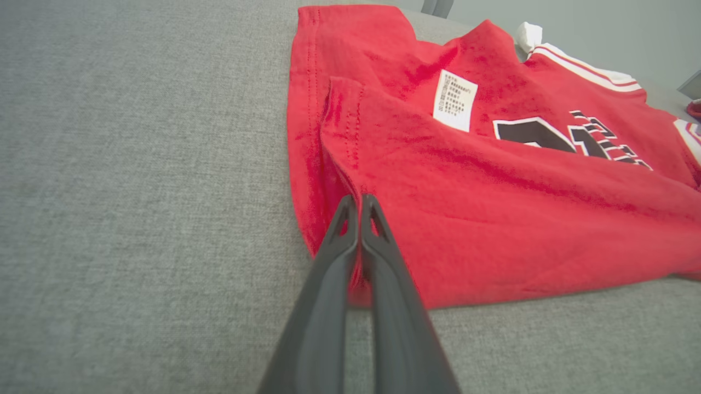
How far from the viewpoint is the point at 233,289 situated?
9.8cm

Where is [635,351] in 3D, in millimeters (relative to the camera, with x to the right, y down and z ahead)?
(139, 80, 120)

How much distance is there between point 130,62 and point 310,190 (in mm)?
138

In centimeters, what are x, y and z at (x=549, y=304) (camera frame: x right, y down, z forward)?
(9.4, 5.5, 12.3)

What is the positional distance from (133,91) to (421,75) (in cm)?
17.9

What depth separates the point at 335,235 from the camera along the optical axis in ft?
0.277

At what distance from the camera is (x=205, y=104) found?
14.4 centimetres

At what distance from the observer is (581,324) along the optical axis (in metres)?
0.121

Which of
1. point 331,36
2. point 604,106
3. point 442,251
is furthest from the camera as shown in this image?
point 604,106

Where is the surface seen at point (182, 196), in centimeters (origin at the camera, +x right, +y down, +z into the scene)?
(-7.2, 0.3, 11.2)

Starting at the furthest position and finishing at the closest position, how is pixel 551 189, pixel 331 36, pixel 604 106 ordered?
pixel 604 106, pixel 331 36, pixel 551 189

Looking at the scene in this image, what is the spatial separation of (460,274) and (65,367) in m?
0.144

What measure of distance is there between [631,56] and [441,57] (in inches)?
39.14

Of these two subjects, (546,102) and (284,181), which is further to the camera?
(546,102)

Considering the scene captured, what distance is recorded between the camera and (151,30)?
17.7 cm

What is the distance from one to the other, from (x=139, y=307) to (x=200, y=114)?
0.095 meters

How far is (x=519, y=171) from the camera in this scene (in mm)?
152

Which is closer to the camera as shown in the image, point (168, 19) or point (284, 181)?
point (284, 181)

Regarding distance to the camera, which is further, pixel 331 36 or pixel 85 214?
pixel 331 36

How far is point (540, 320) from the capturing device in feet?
0.385

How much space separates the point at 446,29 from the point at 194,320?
33.4 centimetres

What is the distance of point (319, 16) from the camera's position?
208 mm

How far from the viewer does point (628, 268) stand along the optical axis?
137 mm
